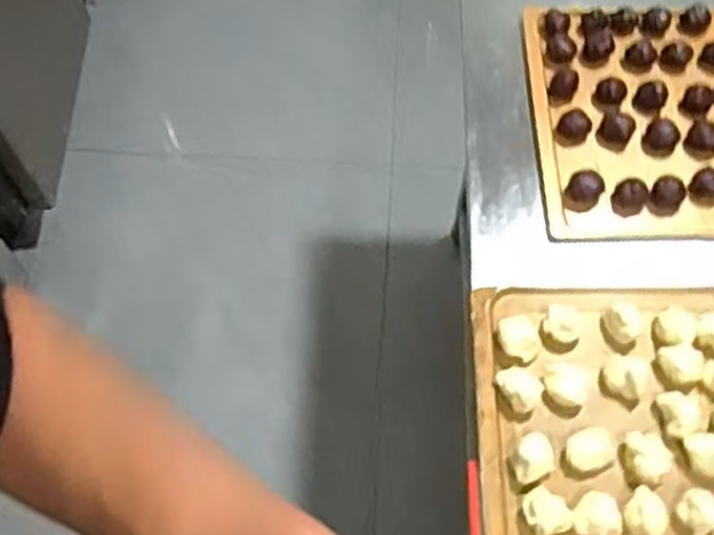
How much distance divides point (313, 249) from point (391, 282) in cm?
17.2

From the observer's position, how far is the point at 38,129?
166.7 centimetres

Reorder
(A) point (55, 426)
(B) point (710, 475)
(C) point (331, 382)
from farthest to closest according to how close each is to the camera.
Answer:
(C) point (331, 382) → (B) point (710, 475) → (A) point (55, 426)

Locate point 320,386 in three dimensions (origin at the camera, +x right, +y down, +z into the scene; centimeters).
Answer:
(-6.8, 23.0, 162.2)

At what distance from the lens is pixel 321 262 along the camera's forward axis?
167.4cm

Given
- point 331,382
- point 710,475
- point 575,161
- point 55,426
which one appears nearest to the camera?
point 55,426

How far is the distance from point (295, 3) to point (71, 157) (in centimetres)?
67.9

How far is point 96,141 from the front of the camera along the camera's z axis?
1861 millimetres

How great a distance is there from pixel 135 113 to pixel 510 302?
137.8 centimetres

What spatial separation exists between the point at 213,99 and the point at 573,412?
4.759 ft

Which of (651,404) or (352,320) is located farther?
(352,320)

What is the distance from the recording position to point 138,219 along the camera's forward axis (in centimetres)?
167.1

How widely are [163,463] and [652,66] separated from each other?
0.742 m

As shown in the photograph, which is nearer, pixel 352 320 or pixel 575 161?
pixel 575 161

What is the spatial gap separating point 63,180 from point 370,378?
2.517 ft

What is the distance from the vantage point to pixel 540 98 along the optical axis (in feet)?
2.940

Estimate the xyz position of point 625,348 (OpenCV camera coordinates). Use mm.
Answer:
(257, 78, 775)

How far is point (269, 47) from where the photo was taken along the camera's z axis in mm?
2041

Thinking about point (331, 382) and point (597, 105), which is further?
point (331, 382)

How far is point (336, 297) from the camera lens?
1655mm

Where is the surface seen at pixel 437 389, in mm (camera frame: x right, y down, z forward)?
(158, 236, 1606)

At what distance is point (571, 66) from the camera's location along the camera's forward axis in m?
0.895

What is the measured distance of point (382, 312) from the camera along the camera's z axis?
1.657m
